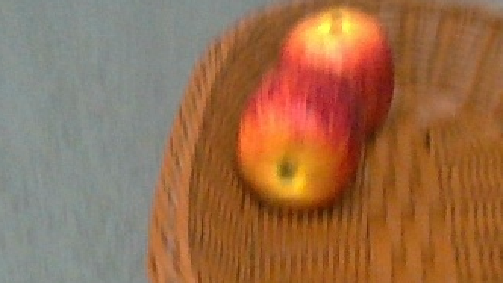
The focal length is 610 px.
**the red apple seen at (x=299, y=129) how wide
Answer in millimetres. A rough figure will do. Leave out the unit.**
61

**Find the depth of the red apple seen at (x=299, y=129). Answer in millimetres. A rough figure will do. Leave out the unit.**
283

